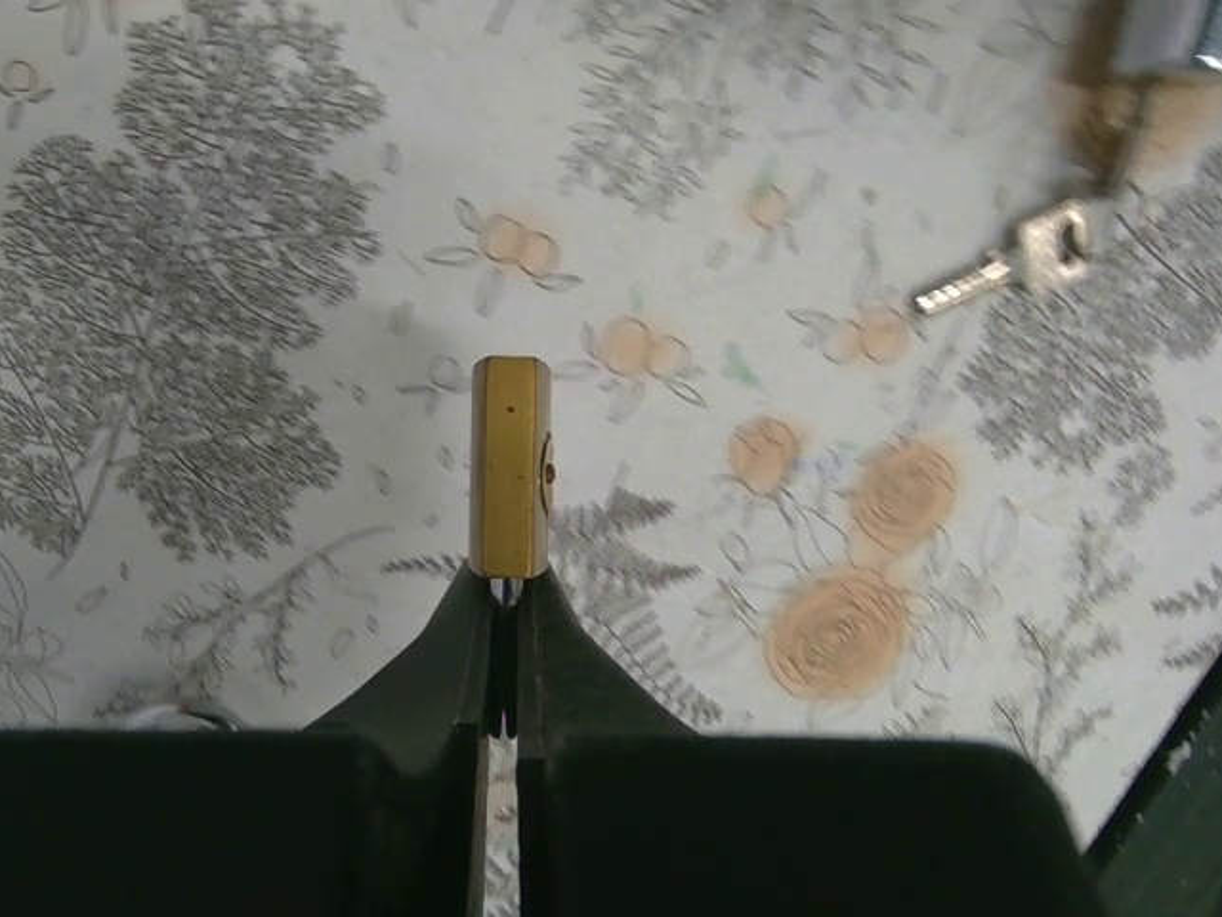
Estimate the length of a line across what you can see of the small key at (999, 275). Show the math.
Real span ≈ 4.4 cm
Edge pixels: (920, 313), (1096, 229)
Apparent span = √((1096 - 920)² + (313 - 229)²) = 195 px
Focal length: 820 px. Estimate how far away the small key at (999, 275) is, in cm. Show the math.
Distance = focal length · real span / apparent span = 820 · 4.4 / 195 = 18.5 cm
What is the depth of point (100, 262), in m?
0.170
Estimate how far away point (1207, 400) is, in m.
0.206
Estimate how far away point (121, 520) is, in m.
0.188
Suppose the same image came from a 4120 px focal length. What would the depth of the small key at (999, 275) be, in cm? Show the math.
Distance = focal length · real span / apparent span = 4120 · 4.4 / 195 = 93.0 cm
